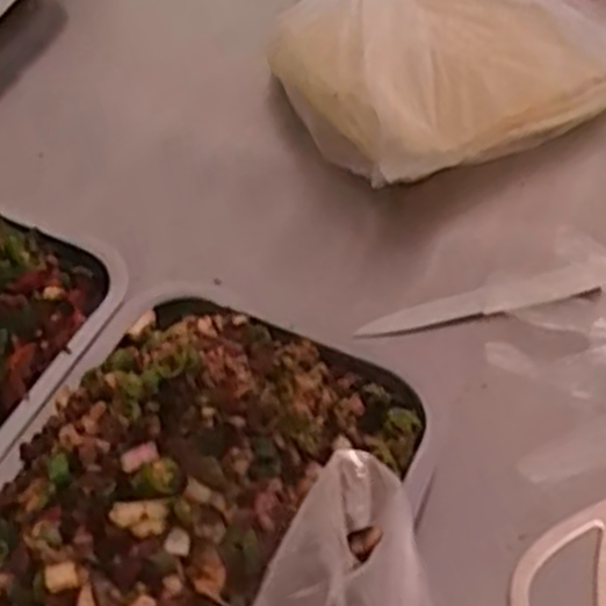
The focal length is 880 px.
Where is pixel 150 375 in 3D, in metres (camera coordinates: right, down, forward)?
(-0.078, 0.037, 0.457)

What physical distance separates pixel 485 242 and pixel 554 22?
0.256 metres

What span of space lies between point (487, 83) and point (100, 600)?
472mm

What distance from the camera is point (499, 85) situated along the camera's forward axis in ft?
2.232

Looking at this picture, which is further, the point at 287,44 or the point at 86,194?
the point at 287,44

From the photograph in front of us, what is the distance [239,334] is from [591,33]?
1.498ft

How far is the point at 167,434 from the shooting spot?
454 mm

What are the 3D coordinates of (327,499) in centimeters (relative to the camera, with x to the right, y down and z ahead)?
(0.7, 5.8, 26.7)

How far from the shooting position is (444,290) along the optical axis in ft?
2.018

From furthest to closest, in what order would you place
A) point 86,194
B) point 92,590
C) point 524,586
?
1. point 86,194
2. point 524,586
3. point 92,590

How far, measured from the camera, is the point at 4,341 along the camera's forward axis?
0.512m

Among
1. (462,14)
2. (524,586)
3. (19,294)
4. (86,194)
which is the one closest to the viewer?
(524,586)

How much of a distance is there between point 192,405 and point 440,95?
1.100 feet

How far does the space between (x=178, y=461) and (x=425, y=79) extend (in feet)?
1.228

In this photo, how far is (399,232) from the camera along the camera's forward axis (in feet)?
2.157

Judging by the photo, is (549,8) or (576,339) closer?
(576,339)

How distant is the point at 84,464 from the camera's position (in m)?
0.434

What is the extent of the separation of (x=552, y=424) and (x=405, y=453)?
103mm

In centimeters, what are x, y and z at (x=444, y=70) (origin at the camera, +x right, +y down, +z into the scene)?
(11.0, -18.1, 67.8)

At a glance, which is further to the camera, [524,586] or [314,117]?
[314,117]

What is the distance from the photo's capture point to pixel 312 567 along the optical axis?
0.846 ft

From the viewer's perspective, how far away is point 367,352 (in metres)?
0.576

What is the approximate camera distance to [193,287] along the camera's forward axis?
577 millimetres
